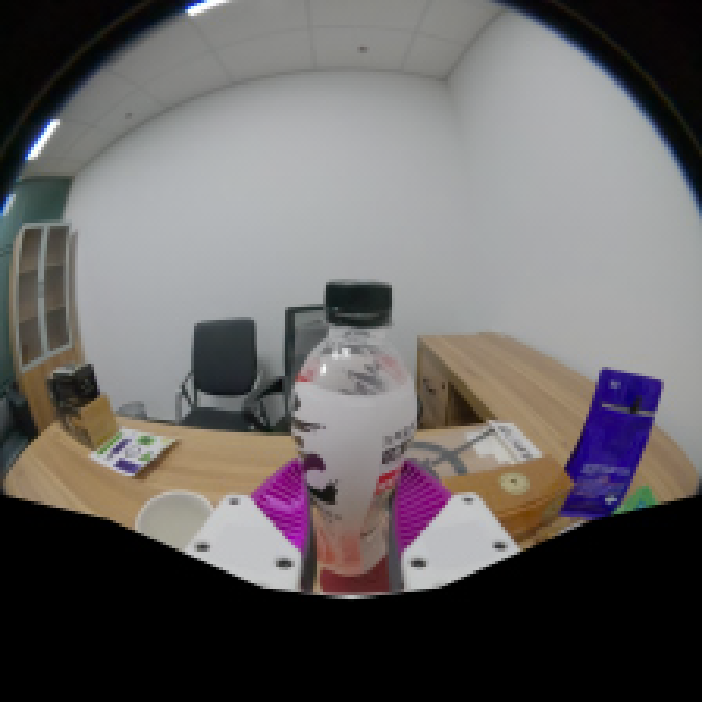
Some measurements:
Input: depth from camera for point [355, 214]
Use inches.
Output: Somewhere near 53.9 inches.
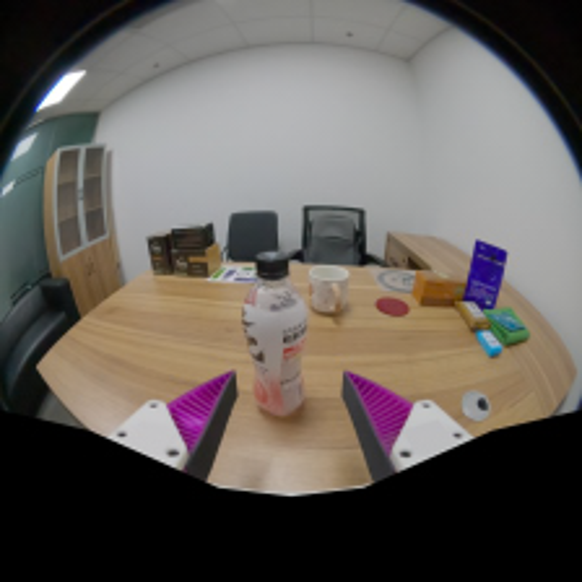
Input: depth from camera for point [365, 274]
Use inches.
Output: Somewhere near 28.6 inches.
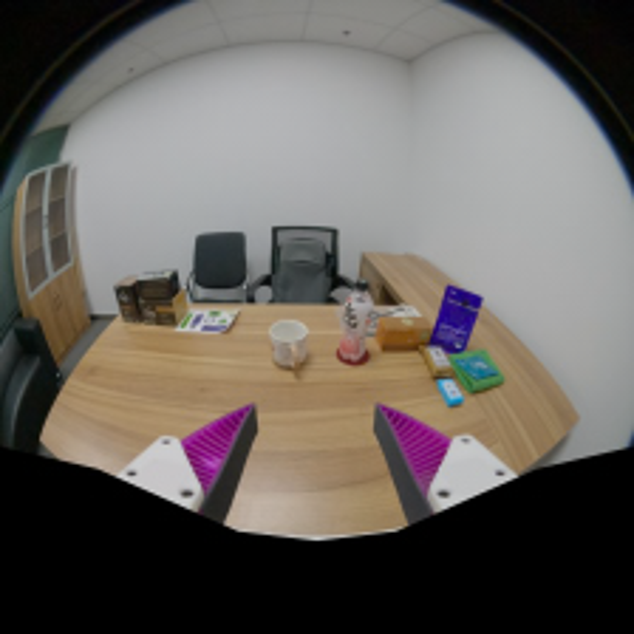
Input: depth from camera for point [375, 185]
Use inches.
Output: Somewhere near 65.3 inches.
